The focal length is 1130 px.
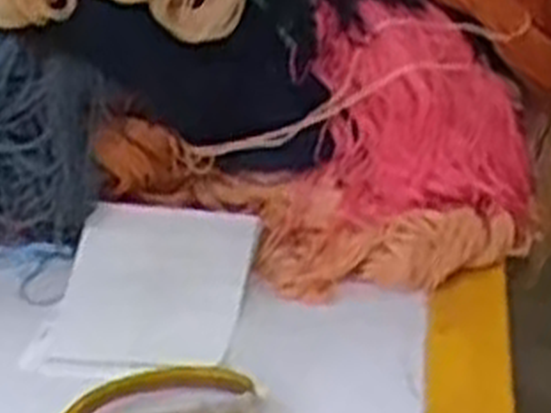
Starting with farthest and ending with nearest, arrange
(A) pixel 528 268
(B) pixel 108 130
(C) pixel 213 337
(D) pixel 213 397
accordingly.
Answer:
(A) pixel 528 268 > (B) pixel 108 130 > (C) pixel 213 337 > (D) pixel 213 397

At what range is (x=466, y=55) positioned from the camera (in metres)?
0.685

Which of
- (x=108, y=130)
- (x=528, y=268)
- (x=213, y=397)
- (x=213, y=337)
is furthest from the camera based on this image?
(x=528, y=268)

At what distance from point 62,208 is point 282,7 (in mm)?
179

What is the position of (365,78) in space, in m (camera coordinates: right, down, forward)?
(0.055, -0.078, 0.685)

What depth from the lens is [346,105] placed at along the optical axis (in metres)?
0.697

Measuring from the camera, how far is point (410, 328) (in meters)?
0.618

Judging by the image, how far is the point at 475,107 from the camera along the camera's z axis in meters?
0.684

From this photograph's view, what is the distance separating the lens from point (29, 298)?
671 mm

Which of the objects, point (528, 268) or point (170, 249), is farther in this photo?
point (528, 268)

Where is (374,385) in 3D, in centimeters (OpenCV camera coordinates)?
(5.2, 9.3, 59.1)

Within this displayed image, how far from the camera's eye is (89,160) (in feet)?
2.263

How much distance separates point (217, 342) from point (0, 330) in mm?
124

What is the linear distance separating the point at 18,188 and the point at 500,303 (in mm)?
287

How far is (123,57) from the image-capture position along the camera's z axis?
2.282 ft

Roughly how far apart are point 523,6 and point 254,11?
169mm

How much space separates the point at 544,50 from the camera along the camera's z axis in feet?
2.345

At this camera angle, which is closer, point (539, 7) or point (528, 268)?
point (539, 7)

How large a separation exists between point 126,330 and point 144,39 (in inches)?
7.17

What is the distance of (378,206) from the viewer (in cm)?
67.9

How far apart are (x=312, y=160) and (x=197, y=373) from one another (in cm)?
17.7

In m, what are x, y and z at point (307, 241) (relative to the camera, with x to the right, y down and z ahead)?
(0.019, 0.021, 0.686)

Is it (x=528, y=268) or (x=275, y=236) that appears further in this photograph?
(x=528, y=268)
